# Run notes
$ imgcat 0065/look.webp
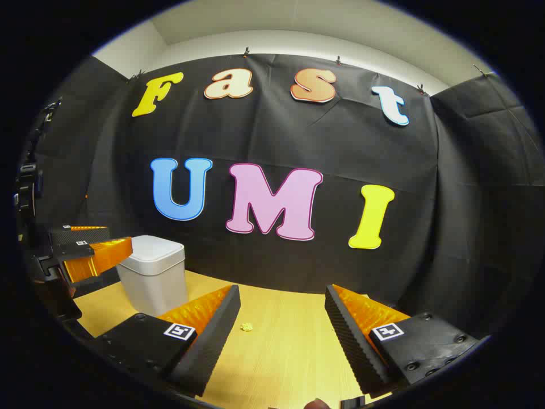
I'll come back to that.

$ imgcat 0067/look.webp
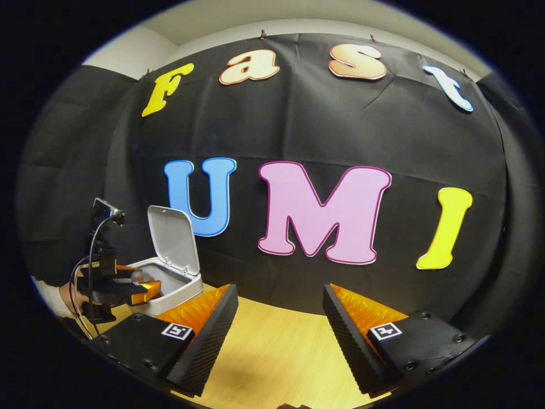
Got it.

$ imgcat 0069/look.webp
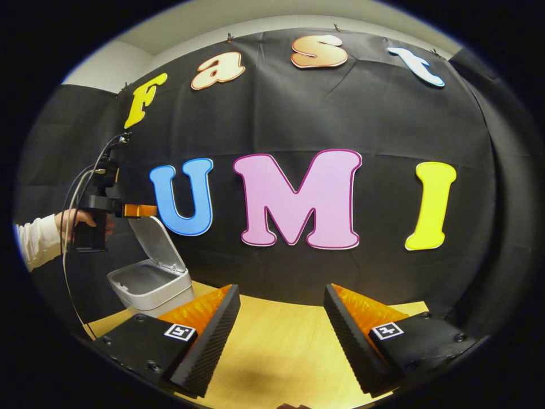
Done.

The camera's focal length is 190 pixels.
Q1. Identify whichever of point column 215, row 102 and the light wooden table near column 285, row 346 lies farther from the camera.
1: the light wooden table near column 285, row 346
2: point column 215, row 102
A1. 2

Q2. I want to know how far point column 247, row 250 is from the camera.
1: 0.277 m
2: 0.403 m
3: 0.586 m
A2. 3

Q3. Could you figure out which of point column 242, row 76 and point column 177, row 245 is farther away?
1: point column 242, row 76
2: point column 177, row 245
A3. 2

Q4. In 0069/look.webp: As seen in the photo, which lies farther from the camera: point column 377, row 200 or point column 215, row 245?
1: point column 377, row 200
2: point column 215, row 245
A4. 2

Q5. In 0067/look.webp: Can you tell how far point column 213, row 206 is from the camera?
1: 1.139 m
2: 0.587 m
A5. 2

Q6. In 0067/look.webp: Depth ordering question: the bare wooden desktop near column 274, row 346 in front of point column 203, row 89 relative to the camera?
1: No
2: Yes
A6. 2

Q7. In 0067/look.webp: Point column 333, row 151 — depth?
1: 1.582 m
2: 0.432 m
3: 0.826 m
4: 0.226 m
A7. 2

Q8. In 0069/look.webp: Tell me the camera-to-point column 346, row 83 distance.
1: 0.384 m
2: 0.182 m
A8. 1

